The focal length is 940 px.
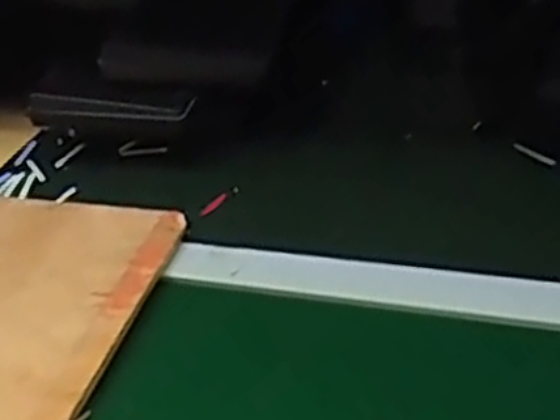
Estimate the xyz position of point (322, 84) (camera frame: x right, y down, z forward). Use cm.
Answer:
(3.9, -11.5, 87.7)

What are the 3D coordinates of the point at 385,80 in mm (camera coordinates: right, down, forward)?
(96, -118, 877)

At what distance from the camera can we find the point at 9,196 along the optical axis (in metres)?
0.752

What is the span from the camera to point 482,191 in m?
0.753

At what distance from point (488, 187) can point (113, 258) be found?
0.303m

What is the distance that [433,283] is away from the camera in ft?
2.049

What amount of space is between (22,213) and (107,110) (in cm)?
11.0

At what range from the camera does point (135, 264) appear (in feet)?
2.136

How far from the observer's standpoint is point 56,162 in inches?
31.84

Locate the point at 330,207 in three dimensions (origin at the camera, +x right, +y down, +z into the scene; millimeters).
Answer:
(41, -2, 783)

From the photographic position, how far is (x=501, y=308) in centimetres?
61.1

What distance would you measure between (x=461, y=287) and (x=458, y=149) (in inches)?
8.29

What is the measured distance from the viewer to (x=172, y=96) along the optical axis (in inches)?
29.83

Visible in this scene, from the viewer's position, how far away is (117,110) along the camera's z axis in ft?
2.487

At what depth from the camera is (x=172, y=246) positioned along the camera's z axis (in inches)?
26.44
